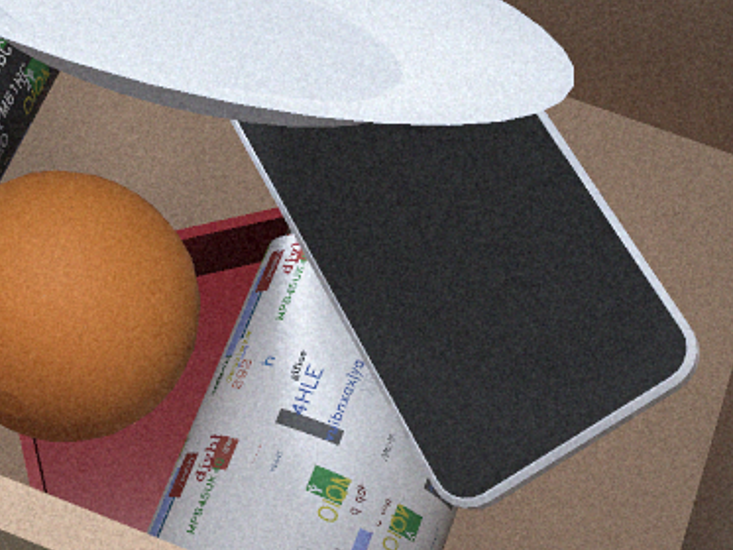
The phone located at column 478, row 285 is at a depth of 39.9 cm.
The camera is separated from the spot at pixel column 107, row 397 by 40.9 cm.
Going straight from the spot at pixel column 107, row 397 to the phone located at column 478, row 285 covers 10.1 cm.
